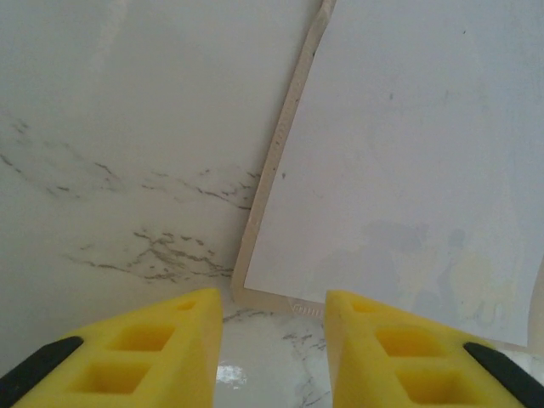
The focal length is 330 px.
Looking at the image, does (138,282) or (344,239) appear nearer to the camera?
(138,282)

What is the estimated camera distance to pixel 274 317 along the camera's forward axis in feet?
0.366

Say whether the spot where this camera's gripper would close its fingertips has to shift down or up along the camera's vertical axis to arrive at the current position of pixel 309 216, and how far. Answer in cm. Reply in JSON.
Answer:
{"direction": "up", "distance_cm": 2.5}

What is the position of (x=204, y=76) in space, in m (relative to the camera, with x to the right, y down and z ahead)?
(-0.018, -0.034, 0.090)

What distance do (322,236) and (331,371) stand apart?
0.148ft

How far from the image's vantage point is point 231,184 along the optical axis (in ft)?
0.322

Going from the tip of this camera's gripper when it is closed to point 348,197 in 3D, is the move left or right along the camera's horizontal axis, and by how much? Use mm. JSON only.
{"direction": "right", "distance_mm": 28}

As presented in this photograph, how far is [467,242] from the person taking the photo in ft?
0.556

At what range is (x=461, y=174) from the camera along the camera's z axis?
0.524 feet

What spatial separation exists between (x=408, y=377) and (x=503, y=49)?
180 mm

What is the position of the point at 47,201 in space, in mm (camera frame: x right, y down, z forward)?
(-51, 0, 75)

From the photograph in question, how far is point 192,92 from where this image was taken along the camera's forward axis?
3.51 inches

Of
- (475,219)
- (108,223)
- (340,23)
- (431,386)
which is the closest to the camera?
(431,386)

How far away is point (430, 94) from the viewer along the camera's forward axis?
0.462 feet

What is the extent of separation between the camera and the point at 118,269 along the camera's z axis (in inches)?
3.33

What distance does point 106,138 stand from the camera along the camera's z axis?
0.080 metres

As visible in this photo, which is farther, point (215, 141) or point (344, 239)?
point (344, 239)

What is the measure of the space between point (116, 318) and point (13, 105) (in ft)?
0.166

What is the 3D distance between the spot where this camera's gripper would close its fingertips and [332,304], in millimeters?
18

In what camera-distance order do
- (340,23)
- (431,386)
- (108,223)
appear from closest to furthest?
1. (431,386)
2. (108,223)
3. (340,23)

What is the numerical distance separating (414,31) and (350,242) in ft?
0.289

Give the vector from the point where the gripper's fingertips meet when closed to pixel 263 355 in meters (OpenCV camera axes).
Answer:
(-0.004, 0.022, 0.016)

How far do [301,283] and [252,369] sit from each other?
0.106 feet

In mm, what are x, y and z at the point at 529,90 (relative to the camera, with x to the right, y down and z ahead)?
(145, -63, 185)

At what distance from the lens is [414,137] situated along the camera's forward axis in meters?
0.138

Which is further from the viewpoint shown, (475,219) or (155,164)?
(475,219)

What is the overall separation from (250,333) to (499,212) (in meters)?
0.158
